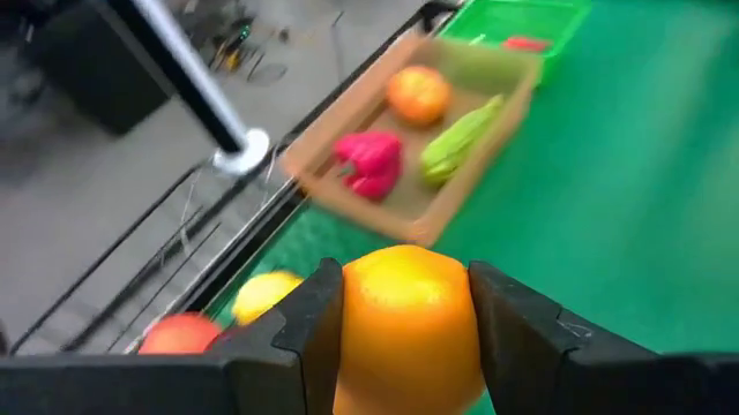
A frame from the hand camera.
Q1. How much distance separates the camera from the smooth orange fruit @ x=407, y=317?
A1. That's 8.9 centimetres.

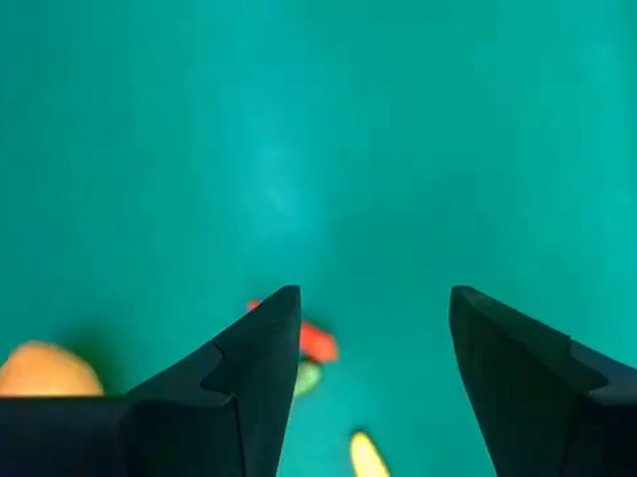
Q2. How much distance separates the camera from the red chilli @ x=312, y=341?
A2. That's 24.6 centimetres.

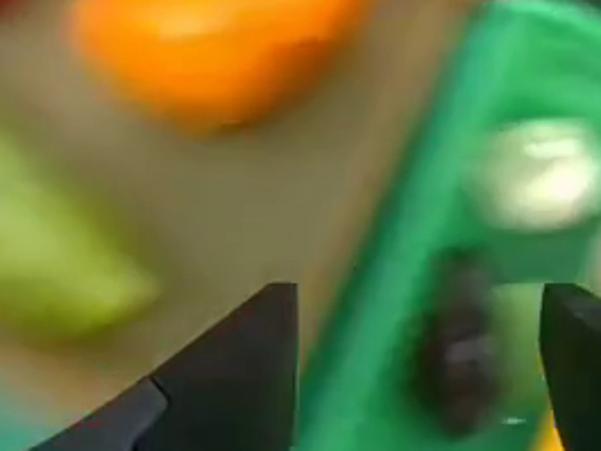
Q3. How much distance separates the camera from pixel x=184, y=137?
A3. That's 25.2 centimetres.

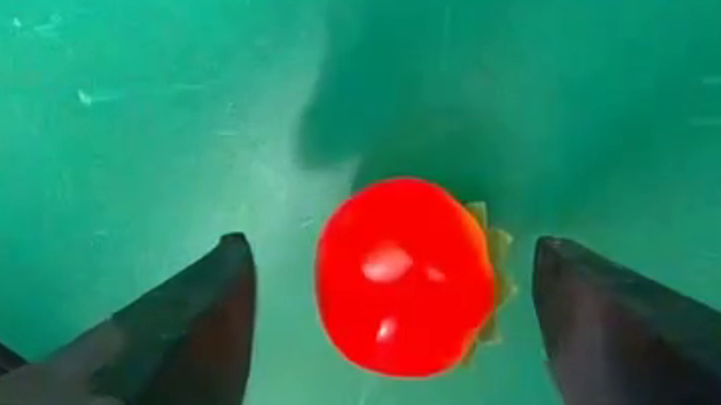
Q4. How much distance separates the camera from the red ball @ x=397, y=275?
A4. That's 9.6 centimetres.

